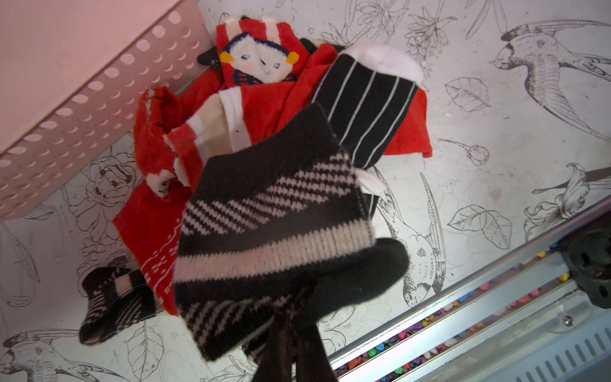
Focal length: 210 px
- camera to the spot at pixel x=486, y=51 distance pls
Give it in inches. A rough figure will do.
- 9 in
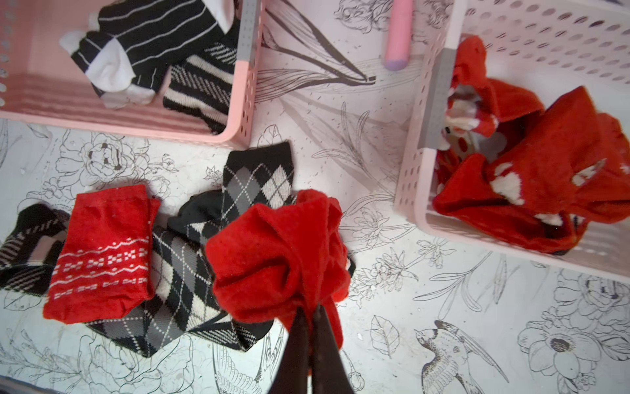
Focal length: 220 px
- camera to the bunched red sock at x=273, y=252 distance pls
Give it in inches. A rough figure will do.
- 3 in
